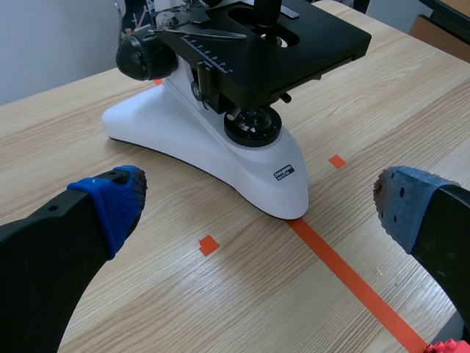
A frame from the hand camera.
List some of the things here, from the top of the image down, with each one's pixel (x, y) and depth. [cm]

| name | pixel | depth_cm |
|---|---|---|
| orange tape square | [336, 161] | 40.5 |
| orange tape square | [208, 245] | 32.2 |
| orange tape strip | [391, 321] | 28.0 |

